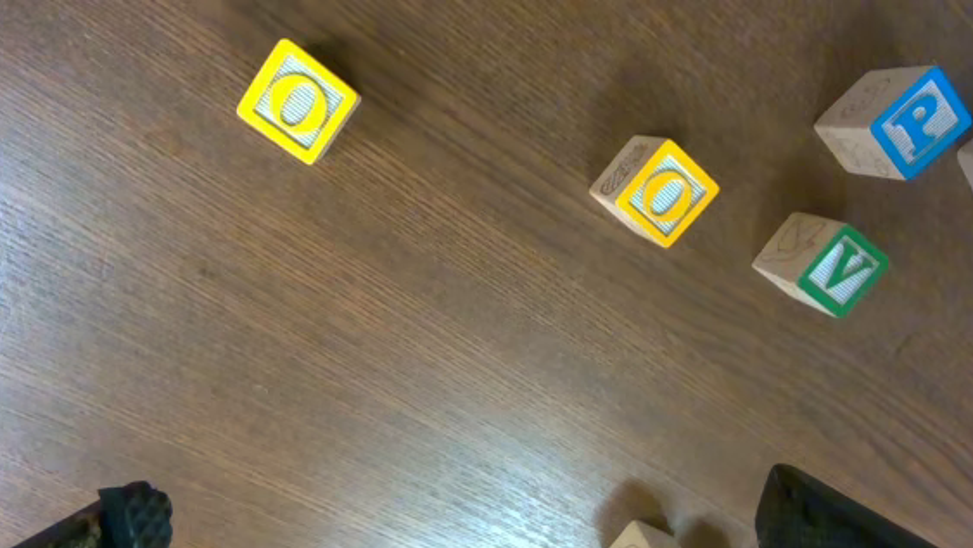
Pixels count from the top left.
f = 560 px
Suppose the lens faces north horizontally: is the block at <897, 120> more to the west or east of the image centre? Answer in JSON.
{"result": "east"}

Viewed from the camera, which direction does the block at <897, 120> move if it trades places with the cube at <655, 189>: left or right? Answer in JSON.
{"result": "left"}

